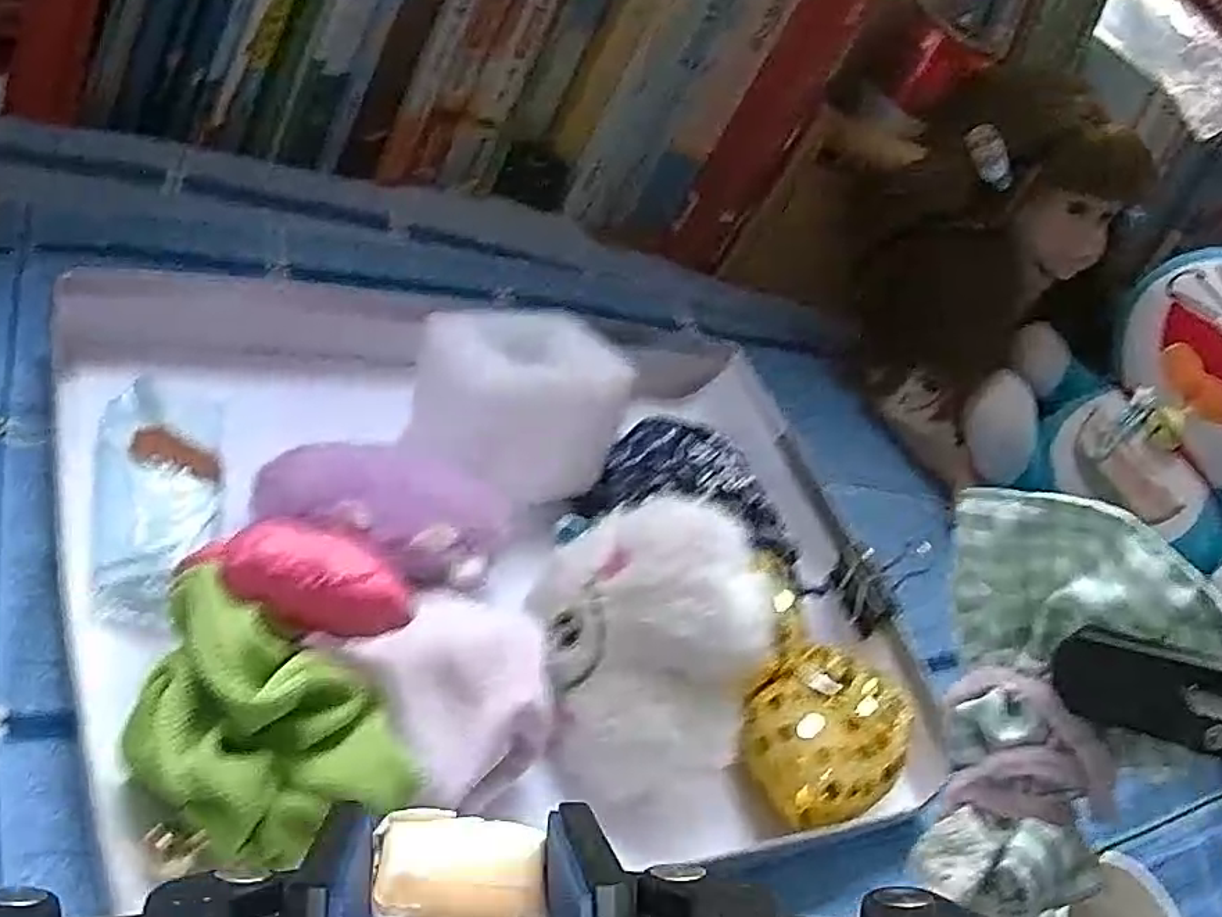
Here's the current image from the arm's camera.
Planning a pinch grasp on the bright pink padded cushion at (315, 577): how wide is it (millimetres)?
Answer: 25mm
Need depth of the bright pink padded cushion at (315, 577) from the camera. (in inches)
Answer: 9.4in
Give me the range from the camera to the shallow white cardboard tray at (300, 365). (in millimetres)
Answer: 384mm
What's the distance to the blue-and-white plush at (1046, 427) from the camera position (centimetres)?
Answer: 52.0cm
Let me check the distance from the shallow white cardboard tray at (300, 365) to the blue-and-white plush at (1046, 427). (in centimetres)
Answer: 41.6cm
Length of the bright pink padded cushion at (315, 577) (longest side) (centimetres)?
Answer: 4.7cm
